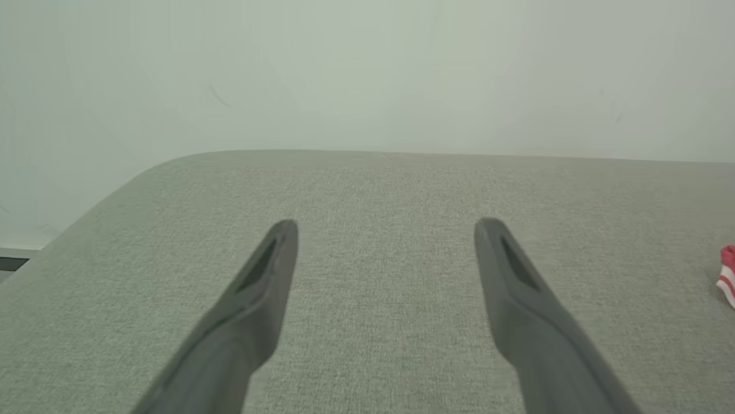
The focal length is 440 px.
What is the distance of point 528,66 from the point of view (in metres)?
0.600

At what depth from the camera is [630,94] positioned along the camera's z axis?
605mm

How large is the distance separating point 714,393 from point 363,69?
53.3 centimetres

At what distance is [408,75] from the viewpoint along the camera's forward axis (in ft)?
2.027

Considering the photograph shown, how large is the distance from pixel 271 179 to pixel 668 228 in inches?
13.69

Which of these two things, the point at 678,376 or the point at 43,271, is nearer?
the point at 678,376

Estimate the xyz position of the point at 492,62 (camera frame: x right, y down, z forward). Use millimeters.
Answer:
(173, -199, 600)

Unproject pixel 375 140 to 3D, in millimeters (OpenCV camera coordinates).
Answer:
(13, -100, 666)

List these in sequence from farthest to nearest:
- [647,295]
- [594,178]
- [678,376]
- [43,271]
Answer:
[594,178], [43,271], [647,295], [678,376]

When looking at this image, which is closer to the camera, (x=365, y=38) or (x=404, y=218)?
(x=404, y=218)

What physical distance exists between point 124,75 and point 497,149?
0.564 meters

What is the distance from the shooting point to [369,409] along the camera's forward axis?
211mm

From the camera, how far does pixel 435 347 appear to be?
0.238 m

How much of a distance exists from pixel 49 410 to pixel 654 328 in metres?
0.332

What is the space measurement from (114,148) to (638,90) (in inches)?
31.44

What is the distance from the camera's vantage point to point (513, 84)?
0.613m

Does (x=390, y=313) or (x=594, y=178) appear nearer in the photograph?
(x=390, y=313)

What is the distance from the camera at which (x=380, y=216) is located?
354 mm

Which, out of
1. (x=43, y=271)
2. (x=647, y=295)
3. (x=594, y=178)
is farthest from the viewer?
(x=594, y=178)

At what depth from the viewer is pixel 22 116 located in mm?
696

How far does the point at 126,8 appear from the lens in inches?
23.81

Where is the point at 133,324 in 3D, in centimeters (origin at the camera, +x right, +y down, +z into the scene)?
(-14.4, 7.2, 26.9)

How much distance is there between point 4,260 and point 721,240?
3.424 feet
